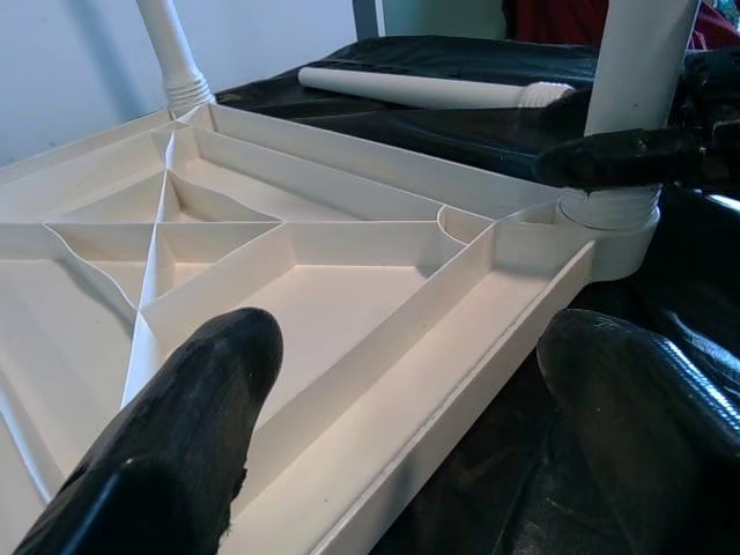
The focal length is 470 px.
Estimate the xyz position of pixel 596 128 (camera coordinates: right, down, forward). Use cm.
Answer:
(10.4, -7.0, 22.3)

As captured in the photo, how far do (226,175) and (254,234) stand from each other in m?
0.149

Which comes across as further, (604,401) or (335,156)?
(335,156)

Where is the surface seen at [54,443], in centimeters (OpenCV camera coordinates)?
(-12.7, 6.6, 18.5)

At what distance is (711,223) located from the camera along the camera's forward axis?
0.828 feet

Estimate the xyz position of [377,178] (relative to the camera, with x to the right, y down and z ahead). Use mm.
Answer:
(1, -67, 324)

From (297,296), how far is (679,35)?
0.664 ft

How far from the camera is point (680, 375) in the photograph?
0.224ft

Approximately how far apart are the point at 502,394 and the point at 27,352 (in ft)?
0.750

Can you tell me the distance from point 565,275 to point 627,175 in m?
0.052

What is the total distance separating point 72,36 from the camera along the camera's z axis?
511mm

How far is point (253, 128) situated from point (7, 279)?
21.6cm

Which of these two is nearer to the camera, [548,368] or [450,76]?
[548,368]

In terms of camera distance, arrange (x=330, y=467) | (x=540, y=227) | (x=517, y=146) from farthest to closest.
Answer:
(x=517, y=146) > (x=540, y=227) > (x=330, y=467)

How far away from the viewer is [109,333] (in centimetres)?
23.6

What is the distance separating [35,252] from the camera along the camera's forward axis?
12.00 inches

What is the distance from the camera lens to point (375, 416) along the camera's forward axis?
0.176 meters

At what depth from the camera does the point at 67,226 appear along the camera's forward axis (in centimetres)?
30.0

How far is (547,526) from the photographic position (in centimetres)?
14.7

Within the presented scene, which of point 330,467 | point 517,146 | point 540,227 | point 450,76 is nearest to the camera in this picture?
point 330,467

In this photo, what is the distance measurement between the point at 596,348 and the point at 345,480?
107mm

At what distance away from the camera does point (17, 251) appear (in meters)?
0.309
